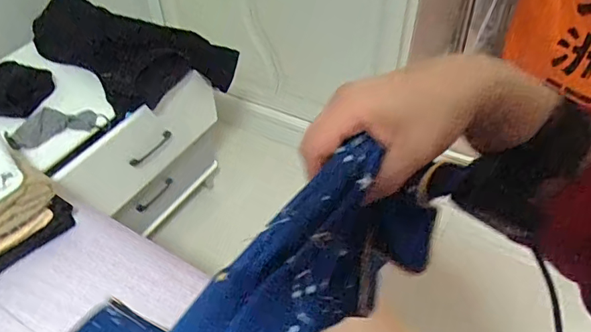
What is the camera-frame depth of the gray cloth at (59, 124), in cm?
99.1
